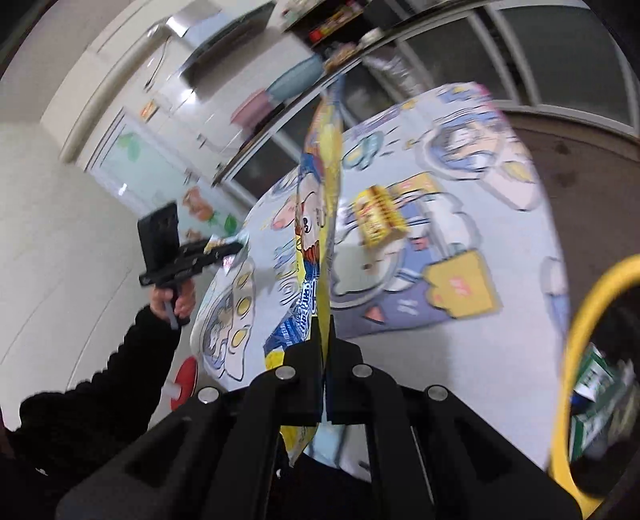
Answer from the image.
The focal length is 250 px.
[request] Which one is farther, camera-wise: the surface at (381, 174) or the surface at (149, 183)?
A. the surface at (149, 183)
B. the surface at (381, 174)
[reply] A
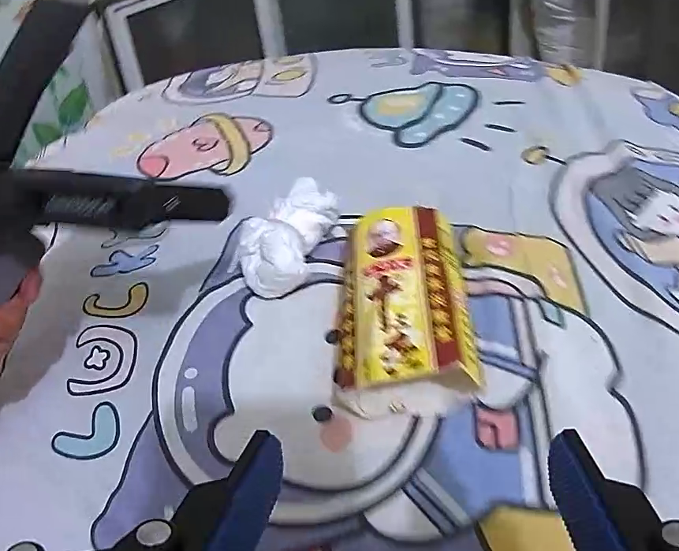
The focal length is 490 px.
[request] Which one is farther, camera-wise: the surface at (134, 125) or the surface at (202, 366)?
A. the surface at (202, 366)
B. the surface at (134, 125)
[reply] B
